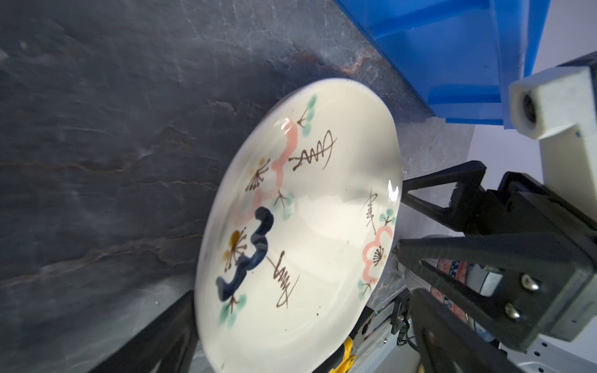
**I need the approach-axis distance from the fingertips to the blue plastic bin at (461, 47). A rough figure will do.**
122 mm

**How far vertically does the blue plastic bin sit from the gripper's forward line, in the gripper's own frame? A rough figure will do.**
102 mm up

**Which way to the blue plastic bin from the tool tip, left or right?**
right

